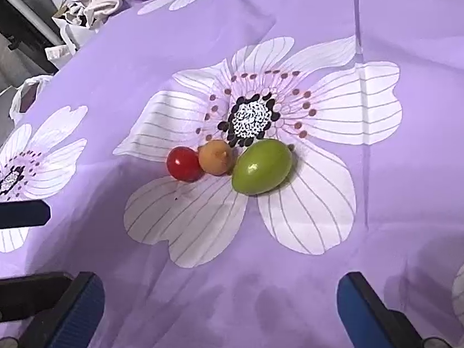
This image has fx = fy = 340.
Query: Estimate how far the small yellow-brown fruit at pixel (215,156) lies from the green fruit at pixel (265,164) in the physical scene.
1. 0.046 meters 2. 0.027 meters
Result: 1.
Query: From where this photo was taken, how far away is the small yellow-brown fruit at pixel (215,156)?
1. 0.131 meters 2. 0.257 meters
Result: 2.
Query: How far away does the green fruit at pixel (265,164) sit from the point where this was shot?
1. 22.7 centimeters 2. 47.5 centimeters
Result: 1.
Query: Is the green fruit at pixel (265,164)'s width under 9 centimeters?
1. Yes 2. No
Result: 1.
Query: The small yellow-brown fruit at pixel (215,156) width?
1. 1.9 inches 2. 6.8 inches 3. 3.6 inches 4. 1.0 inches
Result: 4.
